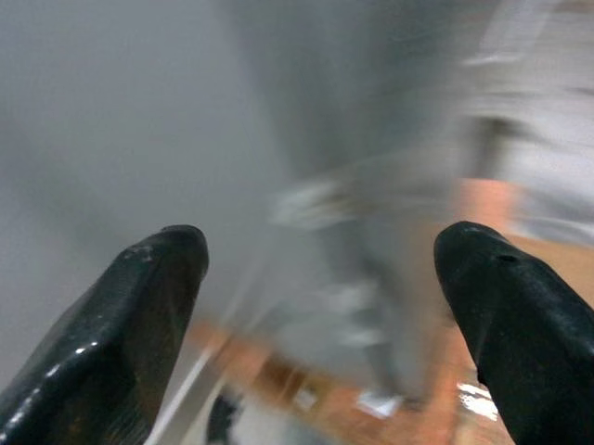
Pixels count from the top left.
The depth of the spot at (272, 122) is 201mm.
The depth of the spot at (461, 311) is 88mm.
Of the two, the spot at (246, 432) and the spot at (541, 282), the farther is the spot at (246, 432).
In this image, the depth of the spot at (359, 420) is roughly 577mm.
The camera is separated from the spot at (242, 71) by 183mm.
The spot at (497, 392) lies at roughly 74mm from the camera.
